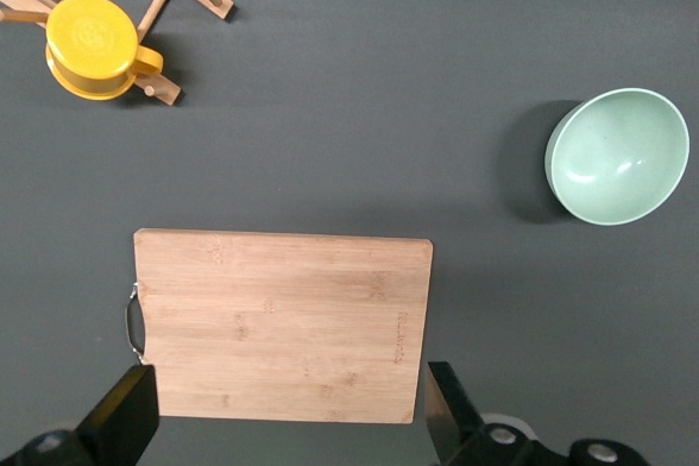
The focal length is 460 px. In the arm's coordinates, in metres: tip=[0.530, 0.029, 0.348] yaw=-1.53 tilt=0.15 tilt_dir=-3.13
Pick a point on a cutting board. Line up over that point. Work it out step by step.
Cutting board: at (269, 326)
Where the gripper would land: (314, 198)
Gap right in the picture ~ -0.055 m
Gap up in the picture ~ -0.149 m
Picture right, in the arm's axes = (cos(yaw), sin(yaw)) = (cos(-1.53), sin(-1.53)) = (0.041, -0.999)
Picture up, in the arm's axes = (-sin(yaw), cos(yaw)) = (0.999, 0.041)
Move = gap right * picture right + gap up * picture up = -0.055 * (0.041, -0.999) + (-0.149) * (0.999, 0.041) = (-0.151, 0.049) m
Goal = tip + move = (0.530, 0.029) + (-0.151, 0.049) = (0.379, 0.078) m
Length of the move = sqrt((-0.151)**2 + 0.049**2) = 0.159 m
Lined up to begin with (within 0.02 m)? 0.159 >= 0.02, so no
